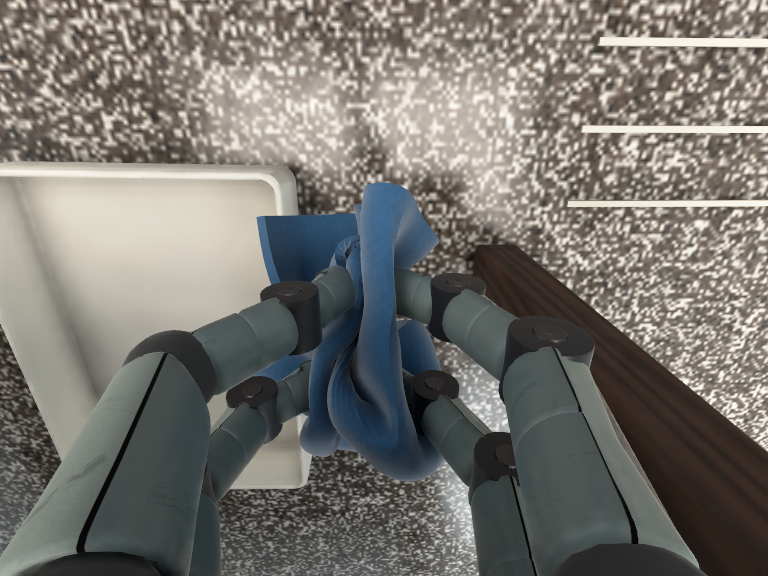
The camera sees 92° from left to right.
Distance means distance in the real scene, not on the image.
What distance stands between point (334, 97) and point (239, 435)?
0.438 m

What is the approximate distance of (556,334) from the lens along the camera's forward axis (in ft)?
0.261

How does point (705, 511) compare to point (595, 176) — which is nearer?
point (705, 511)

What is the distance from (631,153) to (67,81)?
0.698 meters

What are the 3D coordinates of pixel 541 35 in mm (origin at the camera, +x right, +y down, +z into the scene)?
(182, -292, 429)

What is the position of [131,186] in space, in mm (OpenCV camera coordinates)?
(-323, -130, 475)

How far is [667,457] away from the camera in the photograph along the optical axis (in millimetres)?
186

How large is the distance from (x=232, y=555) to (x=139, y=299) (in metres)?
0.603

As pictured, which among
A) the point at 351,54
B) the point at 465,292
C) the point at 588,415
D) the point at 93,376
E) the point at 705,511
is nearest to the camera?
the point at 588,415

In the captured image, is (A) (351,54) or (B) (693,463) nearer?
(B) (693,463)

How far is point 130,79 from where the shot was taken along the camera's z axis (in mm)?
435

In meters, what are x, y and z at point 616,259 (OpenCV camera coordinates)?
(0.340, -0.042, 0.542)

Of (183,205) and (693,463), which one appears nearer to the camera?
(693,463)

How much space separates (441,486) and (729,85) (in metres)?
0.754

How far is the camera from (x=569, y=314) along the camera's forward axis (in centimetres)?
32.7

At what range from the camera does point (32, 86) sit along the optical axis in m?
0.435

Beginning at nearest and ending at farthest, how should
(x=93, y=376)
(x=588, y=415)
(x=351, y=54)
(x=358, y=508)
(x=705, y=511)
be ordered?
(x=588, y=415) → (x=705, y=511) → (x=351, y=54) → (x=93, y=376) → (x=358, y=508)

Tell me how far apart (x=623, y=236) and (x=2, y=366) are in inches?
38.00

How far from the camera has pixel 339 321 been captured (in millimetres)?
124

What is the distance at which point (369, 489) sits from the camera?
0.718m

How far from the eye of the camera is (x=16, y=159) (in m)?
0.466

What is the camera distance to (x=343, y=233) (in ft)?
0.530

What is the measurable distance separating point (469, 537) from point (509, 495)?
0.860 meters
